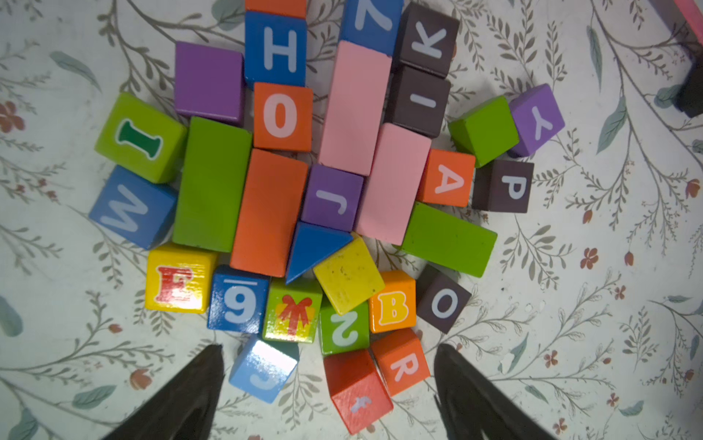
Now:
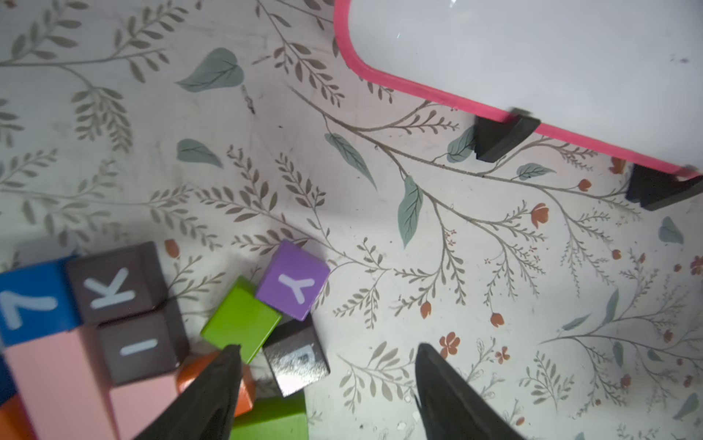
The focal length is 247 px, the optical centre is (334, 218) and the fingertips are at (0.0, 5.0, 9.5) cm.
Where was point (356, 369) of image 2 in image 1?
[521, 236]
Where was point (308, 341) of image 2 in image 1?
[526, 175]
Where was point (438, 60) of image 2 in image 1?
out of view
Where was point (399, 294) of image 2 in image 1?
[576, 191]
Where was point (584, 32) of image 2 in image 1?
out of view
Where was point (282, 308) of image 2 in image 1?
[523, 135]
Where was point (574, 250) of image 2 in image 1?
out of view
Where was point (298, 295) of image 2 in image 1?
[537, 132]
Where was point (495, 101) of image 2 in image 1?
out of view
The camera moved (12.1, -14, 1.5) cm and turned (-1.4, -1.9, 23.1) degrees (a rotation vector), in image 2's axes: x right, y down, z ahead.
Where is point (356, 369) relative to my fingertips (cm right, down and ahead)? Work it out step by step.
Same point in image 1: (521, 236)
Lens distortion: small
With the camera's turn undone = (521, 236) rotated by (1.4, 1.9, -23.1) degrees = (525, 152)
Disparity in y = 152 − 369 = -217 px
Pixels from centre = 152 − 218 = -66 px
Depth = (focal length × move down − pixels from centre × move ahead) / disparity = (247 × (-14) − (-66) × 1.5) / (-217) = (-3458 − (-99)) / (-217) = -3359 / (-217) = 15.5 cm
Right of the camera ≈ 1.4 cm
Down from the camera ≈ 8.9 cm
Offset = (right, down, depth) − fingertips = (1.4, 8.9, 15.5) − (0.0, 5.0, 9.5) = (1.4, 3.9, 6.0) cm
Would the fingertips close on that exact spot? no
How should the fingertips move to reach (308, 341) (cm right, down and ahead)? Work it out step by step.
Same point in image 1: (526, 175)
Lens distortion: small
With the camera's turn undone = (526, 175) rotated by (1.4, 1.9, -23.1) degrees = (506, 92)
Disparity in y = 92 − 341 = -249 px
Pixels from centre = 92 − 218 = -126 px
Depth = (focal length × move down − pixels from centre × move ahead) / disparity = (247 × (-14) − (-126) × 1.5) / (-249) = (-3458 − (-189)) / (-249) = -3269 / (-249) = 13.1 cm
Right of the camera ≈ -1.4 cm
Down from the camera ≈ 6.1 cm
Offset = (right, down, depth) − fingertips = (-1.4, 6.1, 13.1) − (0.0, 5.0, 9.5) = (-1.4, 1.1, 3.6) cm
Would the fingertips close on that exact spot? no
